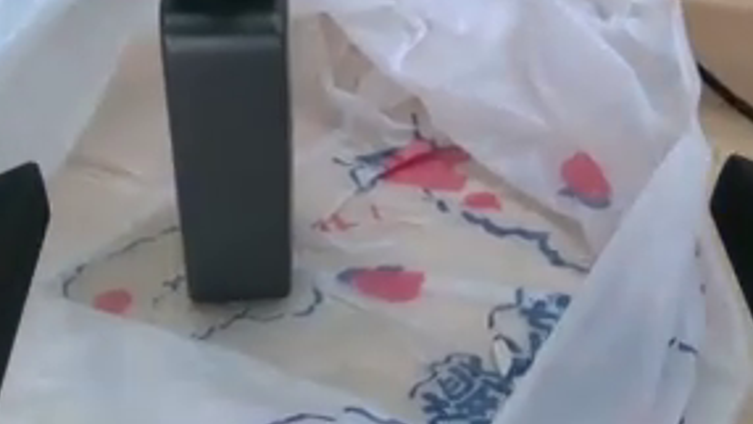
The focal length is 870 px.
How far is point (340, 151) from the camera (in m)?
0.37
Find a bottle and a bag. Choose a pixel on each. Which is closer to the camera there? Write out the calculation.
Bottle: pixel (227, 93), depth ~ 24.4 cm
Bag: pixel (564, 40), depth ~ 34.5 cm
Compare the depths: 24.4 < 34.5
Answer: bottle
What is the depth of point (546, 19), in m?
0.35
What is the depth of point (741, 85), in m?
0.43
